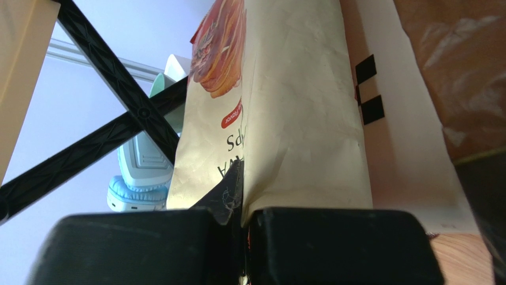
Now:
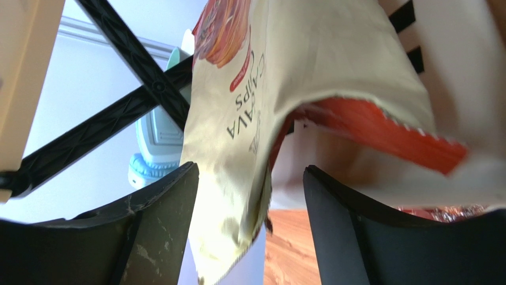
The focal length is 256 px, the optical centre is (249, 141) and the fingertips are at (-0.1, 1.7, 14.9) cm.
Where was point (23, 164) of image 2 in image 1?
[0, 192]
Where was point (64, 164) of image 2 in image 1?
[44, 191]
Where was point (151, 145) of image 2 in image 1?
[133, 168]
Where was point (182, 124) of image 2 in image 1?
[166, 150]
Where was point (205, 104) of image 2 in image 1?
[196, 132]
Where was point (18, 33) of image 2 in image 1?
[6, 60]
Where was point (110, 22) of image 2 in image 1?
[97, 49]
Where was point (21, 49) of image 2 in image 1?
[8, 76]
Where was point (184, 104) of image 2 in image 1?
[168, 130]
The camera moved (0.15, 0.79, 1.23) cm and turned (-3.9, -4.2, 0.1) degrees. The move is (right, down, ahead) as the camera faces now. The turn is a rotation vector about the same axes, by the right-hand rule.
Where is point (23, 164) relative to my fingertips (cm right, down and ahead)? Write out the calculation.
Match in image 1: (0, 192)
Lens distortion: small
Corrected for the turn = (0, 192) rotated by (3.9, 4.2, -0.1) degrees = (37, 172)
Shift in x = 37 - 23 = 14 px
Pixels from centre = 37 - 249 = -212 px
Depth = (focal length * move right - pixels from centre * move ahead) / shift = (256 * 0.15 - (-212) * 1.23) / 14 = (38.4 - (-260.76)) / 14 = 299.16 / 14 = 21.4 cm
Right of the camera: about -19.2 cm
Down from the camera: about 1.9 cm
From the fingertips = (right, down, depth) - fingertips = (-19.2, 1.9, 21.4) - (-0.1, 1.7, 14.9) = (-19.1, 0.2, 6.5) cm
Would the fingertips close on that exact spot? no
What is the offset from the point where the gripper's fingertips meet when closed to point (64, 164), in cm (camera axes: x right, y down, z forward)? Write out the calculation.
Match in image 1: (44, 191)
Lens distortion: small
Corrected for the turn = (44, 191) rotated by (3.9, 4.2, -0.1) degrees = (75, 171)
Shift in x = 75 - 64 = 11 px
Pixels from centre = 75 - 249 = -174 px
Depth = (focal length * move right - pixels from centre * move ahead) / shift = (256 * 0.15 - (-174) * 1.23) / 11 = (38.4 - (-214.02)) / 11 = 252.42 / 11 = 22.9 cm
Right of the camera: about -16.8 cm
Down from the camera: about 2.1 cm
From the fingertips = (right, down, depth) - fingertips = (-16.8, 2.1, 22.9) - (-0.1, 1.7, 14.9) = (-16.7, 0.4, 8.0) cm
Would the fingertips close on that exact spot? no
